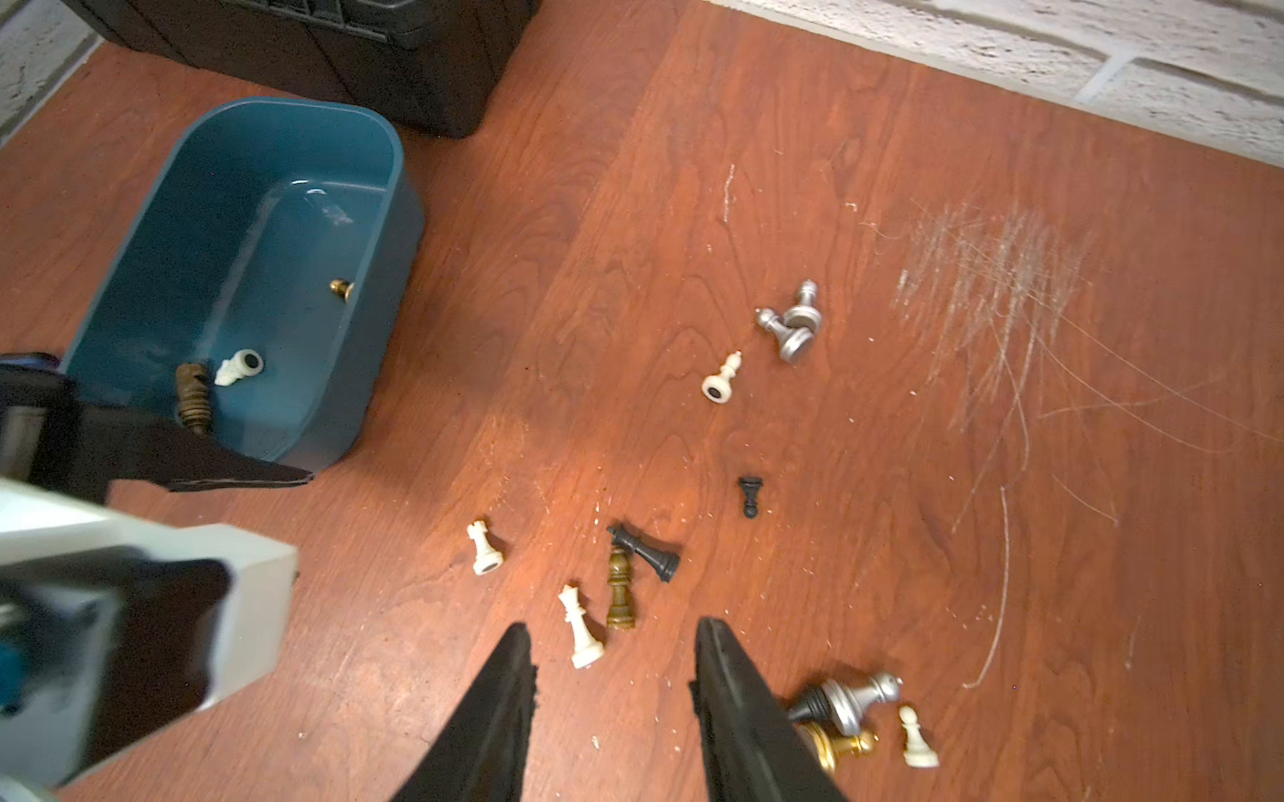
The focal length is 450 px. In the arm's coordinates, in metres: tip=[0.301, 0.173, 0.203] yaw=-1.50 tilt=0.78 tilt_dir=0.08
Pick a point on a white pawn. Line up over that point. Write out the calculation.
White pawn: at (917, 736)
Where the gripper would land: (626, 587)
Error right in the image ≈ 0.160 m
Error up in the image ≈ -0.068 m
Image right, in the arm's axes = (cos(yaw), sin(yaw)) = (cos(-1.50), sin(-1.50)) = (0.071, -0.997)
Image up, in the arm's axes = (-sin(yaw), cos(yaw)) = (0.997, 0.071)
Move = error right × image right + error up × image up = 0.160 × (0.071, -0.997) + (-0.068) × (0.997, 0.071) = (-0.056, -0.164) m
Goal = tip + move = (0.301, 0.173) + (-0.056, -0.164) = (0.245, 0.009) m
Distance to move = √((-0.056)² + (-0.164)²) = 0.173 m
Lined up before moving (within 0.02 m)? 0.173 ≥ 0.02, so no
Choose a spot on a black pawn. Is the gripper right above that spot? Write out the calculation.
Black pawn: at (751, 496)
Where the gripper would land: (626, 587)
Error right in the image ≈ 0.079 m
Error up in the image ≈ 0.051 m
Image right, in the arm's axes = (cos(yaw), sin(yaw)) = (cos(-1.50), sin(-1.50)) = (0.071, -0.997)
Image up, in the arm's axes = (-sin(yaw), cos(yaw)) = (0.997, 0.071)
Move = error right × image right + error up × image up = 0.079 × (0.071, -0.997) + 0.051 × (0.997, 0.071) = (0.056, -0.075) m
Goal = tip + move = (0.301, 0.173) + (0.056, -0.075) = (0.357, 0.098) m
Distance to move = √(0.056² + (-0.075)²) = 0.094 m
Lined up (within 0.02 m)? 0.094 ≥ 0.02, so no
